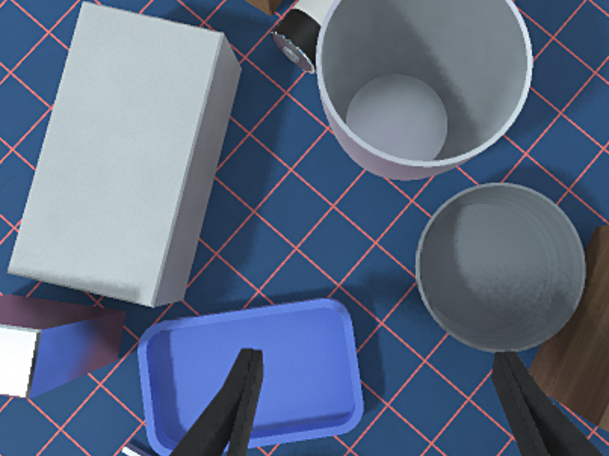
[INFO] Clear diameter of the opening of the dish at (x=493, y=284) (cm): 5.5
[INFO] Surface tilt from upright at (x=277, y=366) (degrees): 90
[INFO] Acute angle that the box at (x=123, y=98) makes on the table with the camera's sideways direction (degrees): 77
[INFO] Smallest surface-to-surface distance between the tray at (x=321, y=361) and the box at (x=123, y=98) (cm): 0.6
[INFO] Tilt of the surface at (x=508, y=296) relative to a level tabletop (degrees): 0
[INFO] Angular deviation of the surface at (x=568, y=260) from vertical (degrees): 9
